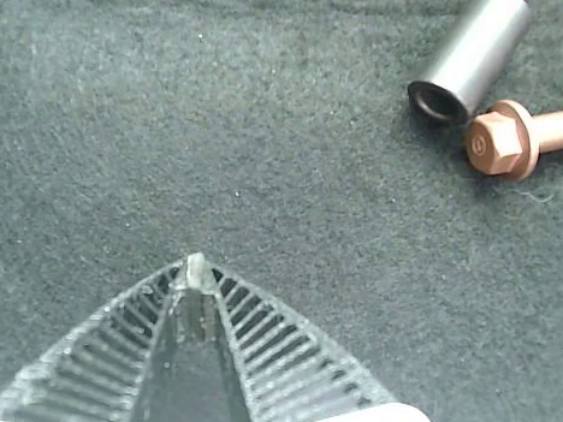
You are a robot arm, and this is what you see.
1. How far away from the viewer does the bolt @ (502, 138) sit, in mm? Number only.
131
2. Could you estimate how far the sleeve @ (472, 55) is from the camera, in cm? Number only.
13.2
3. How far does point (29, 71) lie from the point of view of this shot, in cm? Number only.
13.6
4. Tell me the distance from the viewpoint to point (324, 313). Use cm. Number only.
13.6
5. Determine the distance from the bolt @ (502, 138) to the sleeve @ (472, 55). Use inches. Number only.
0.8
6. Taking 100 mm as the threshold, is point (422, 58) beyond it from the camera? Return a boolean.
true
